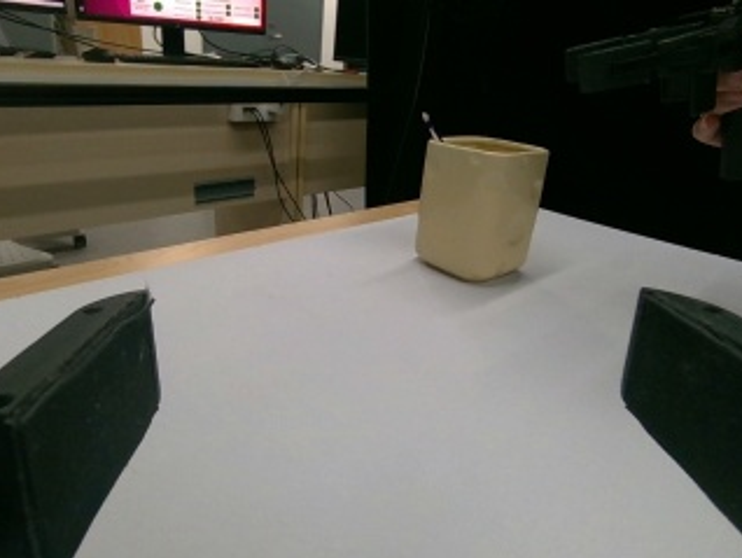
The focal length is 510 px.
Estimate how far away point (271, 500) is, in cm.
21.0
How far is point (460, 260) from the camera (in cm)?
42.4
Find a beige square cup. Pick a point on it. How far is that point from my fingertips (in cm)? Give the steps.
Where the fingertips would meet: pixel (377, 313), depth ≈ 11.4 cm
Beige square cup: pixel (484, 171), depth ≈ 38.8 cm
Ahead = object depth − fingertip depth = 38.8 − 11.4 = 27.4 cm
Right of the fingertips ≈ 10.5 cm
Down from the fingertips ≈ -9.1 cm
Total distance = √(ahead² + right² + down²) = √(27.4² + 10.5² + (-9.1)²) = 30.7 cm
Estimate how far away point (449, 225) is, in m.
0.423
